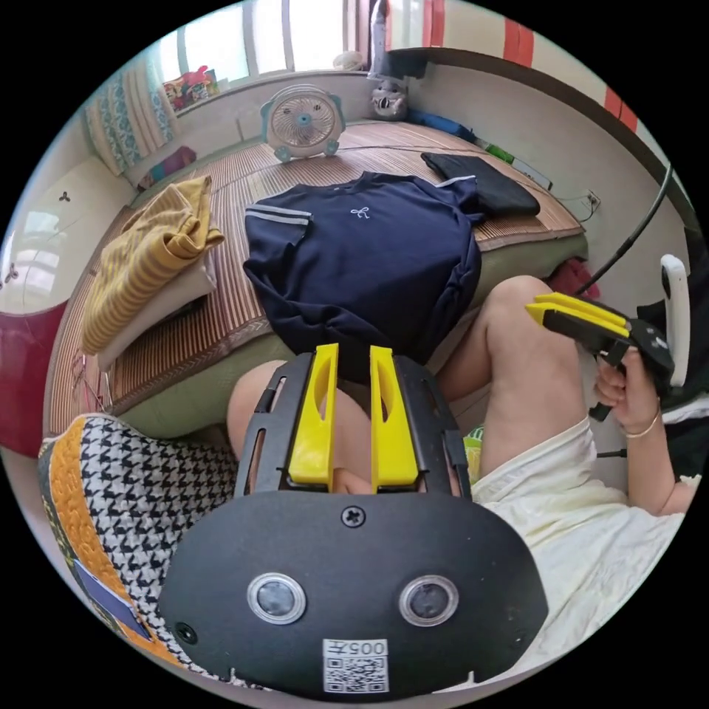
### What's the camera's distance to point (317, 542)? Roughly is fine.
Close to 4 cm.

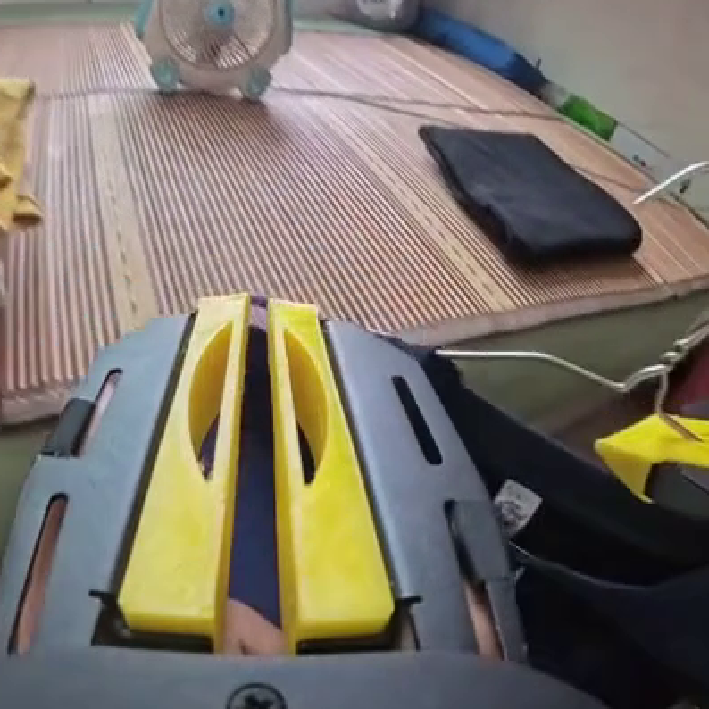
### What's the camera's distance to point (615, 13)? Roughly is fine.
Close to 122 cm.

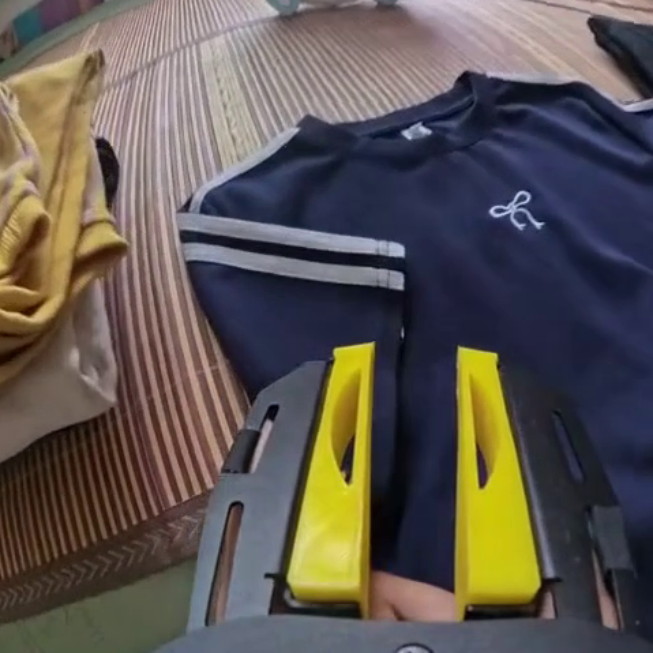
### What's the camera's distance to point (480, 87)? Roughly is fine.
Close to 32 cm.

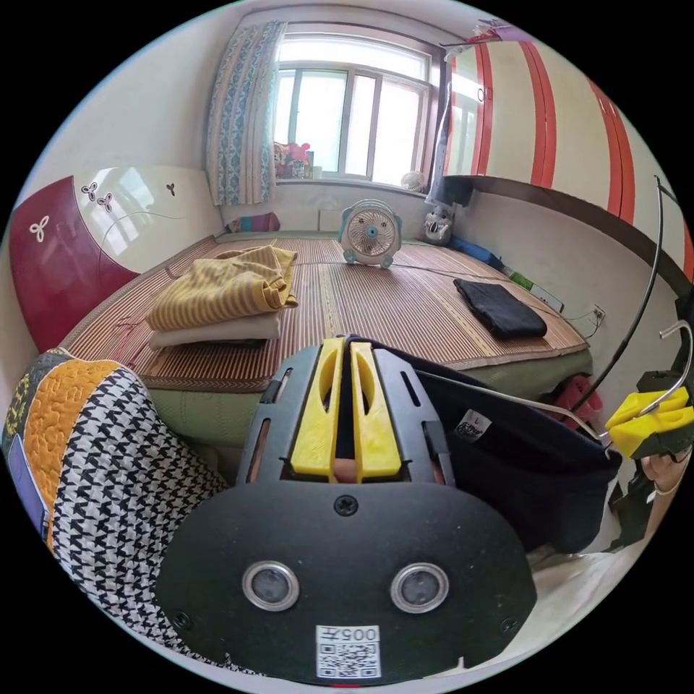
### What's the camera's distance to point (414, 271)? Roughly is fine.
Close to 87 cm.

